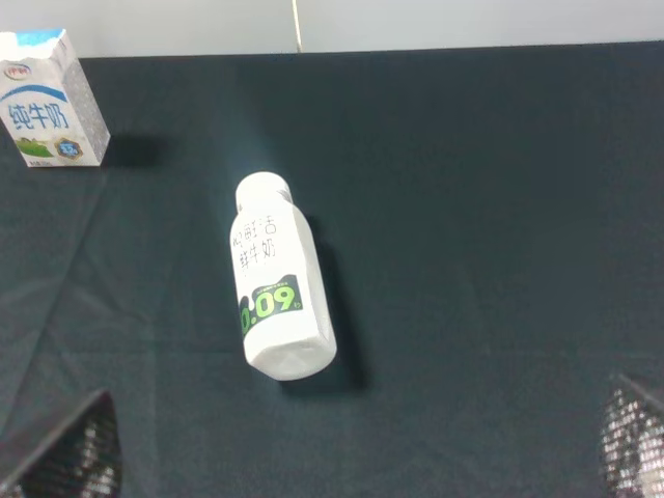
Q1. Work out how far the surface at (579, 65) is from the surface at (45, 409). Report lengths in cm. Roughly is fine. Just the number.
A1. 52

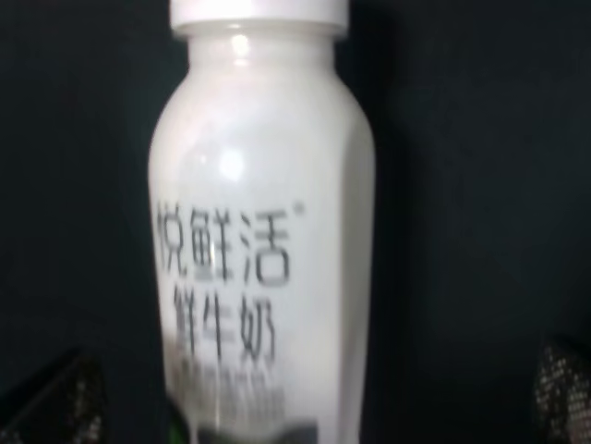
Q2. Work out how far the surface at (544, 153) is from the surface at (97, 120). Report lengths in cm. Roughly is fine. Just the number.
A2. 13

